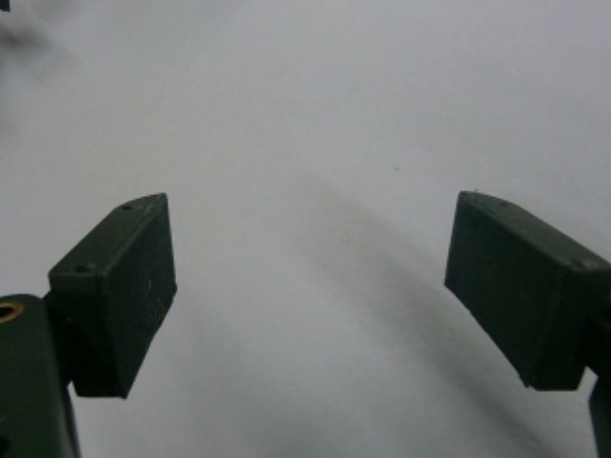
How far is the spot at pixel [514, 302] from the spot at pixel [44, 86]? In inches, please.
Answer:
12.1 inches
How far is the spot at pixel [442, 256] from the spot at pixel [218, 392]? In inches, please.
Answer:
3.5 inches
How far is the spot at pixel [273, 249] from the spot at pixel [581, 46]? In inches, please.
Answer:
5.2 inches
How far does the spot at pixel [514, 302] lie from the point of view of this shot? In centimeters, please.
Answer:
8.5 centimeters
